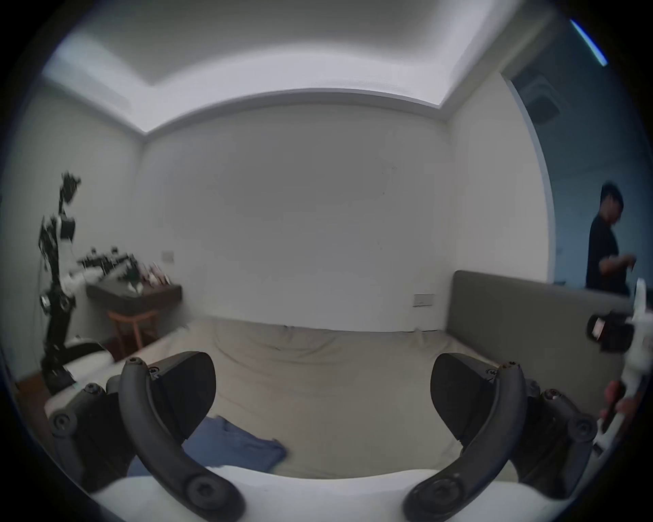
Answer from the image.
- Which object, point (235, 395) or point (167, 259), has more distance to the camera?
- point (167, 259)
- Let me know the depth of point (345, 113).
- 1.28 meters
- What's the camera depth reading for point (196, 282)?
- 1.36 meters
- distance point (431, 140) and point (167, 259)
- 2.51 meters
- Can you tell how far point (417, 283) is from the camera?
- 1.33 meters
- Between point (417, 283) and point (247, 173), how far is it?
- 1.54 meters
